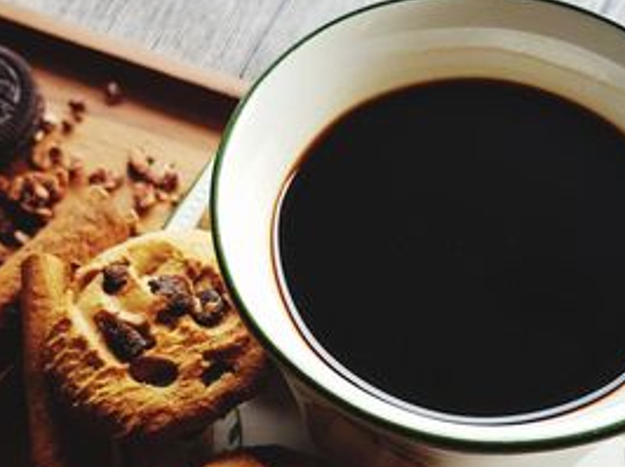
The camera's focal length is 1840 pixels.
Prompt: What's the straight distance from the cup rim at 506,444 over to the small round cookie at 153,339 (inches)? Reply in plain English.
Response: From the cup rim at 506,444 to the small round cookie at 153,339 it is 3.2 in.

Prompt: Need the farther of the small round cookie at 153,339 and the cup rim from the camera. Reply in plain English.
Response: Comparing how far the small round cookie at 153,339 and the cup rim are from the camera, the farther is the small round cookie.

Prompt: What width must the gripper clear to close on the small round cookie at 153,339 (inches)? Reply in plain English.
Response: Width-wise, the small round cookie at 153,339 comes in at 1.5 in.

